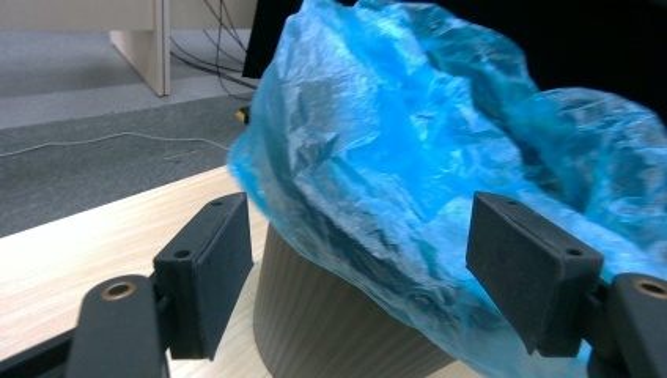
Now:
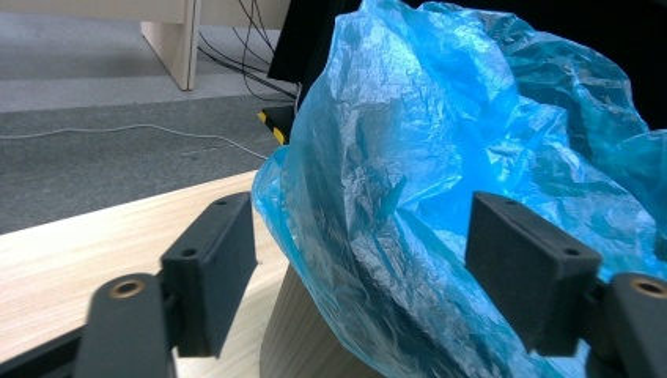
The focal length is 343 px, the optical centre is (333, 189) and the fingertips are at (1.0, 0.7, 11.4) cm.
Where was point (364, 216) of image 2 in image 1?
[304, 161]
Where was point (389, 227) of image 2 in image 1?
[328, 169]
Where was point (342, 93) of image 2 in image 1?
[287, 75]
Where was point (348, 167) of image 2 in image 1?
[292, 128]
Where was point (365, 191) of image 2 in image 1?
[305, 144]
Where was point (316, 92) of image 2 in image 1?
[269, 75]
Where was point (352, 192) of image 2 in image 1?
[295, 145]
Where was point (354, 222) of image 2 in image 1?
[297, 165]
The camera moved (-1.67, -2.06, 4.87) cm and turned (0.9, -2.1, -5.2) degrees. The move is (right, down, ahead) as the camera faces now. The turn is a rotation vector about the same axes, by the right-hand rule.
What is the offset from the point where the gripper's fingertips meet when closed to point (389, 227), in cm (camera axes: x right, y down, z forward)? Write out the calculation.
In image 1: (328, 169)
Lens distortion: small
With the camera's turn undone = (328, 169) rotated by (-0.9, 2.1, 5.2) degrees = (342, 175)
Shift in y = 175 - 227 = -52 px
Pixels from centre = 175 - 189 = -14 px
Depth = (focal length · move down - pixels from centre · move ahead) / shift = (343 · (-2.06) - (-14) · 4.87) / (-52) = (-706.58 - (-68.18)) / (-52) = -638.4 / (-52) = 12.3 cm
Right of the camera = (x - centre x) · depth / focal length = (389 - 333) · 12.3 / 343 = 2.0 cm
Down from the camera = (y - centre y) · depth / focal length = (227 - 189) · 12.3 / 343 = 1.4 cm
From the fingertips = (right, down, depth) - fingertips = (2.0, 1.4, 12.3) - (1.0, 0.7, 11.4) = (1.0, 0.7, 0.9) cm
If I closed now, would that point be between the fingertips? maybe
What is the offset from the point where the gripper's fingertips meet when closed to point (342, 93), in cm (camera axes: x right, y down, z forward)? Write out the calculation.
In image 1: (287, 75)
Lens distortion: small
With the camera's turn undone = (287, 75) rotated by (-0.9, 2.1, 5.2) degrees = (310, 78)
Shift in x = 310 - 342 = -32 px
Pixels from centre = 310 - 333 = -23 px
Depth = (focal length · move right - pixels from centre · move ahead) / shift = (343 · (-1.67) - (-23) · 4.87) / (-32) = (-572.81 - (-112.01)) / (-32) = -460.8 / (-32) = 14.4 cm
Right of the camera = (x - centre x) · depth / focal length = (342 - 333) · 14.4 / 343 = 0.4 cm
Down from the camera = (y - centre y) · depth / focal length = (93 - 189) · 14.4 / 343 = -4.0 cm
From the fingertips = (right, down, depth) - fingertips = (0.4, -4.0, 14.4) - (1.0, 0.7, 11.4) = (-0.6, -4.7, 3.0) cm
If I closed now, would that point be between the fingertips? no
